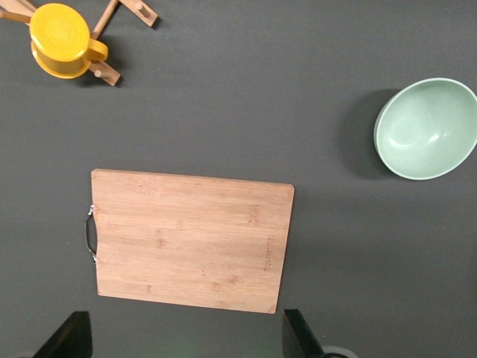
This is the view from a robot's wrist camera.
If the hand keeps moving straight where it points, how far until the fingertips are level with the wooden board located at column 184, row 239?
about 0.397 metres

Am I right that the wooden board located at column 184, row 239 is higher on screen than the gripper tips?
yes

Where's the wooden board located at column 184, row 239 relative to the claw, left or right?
left

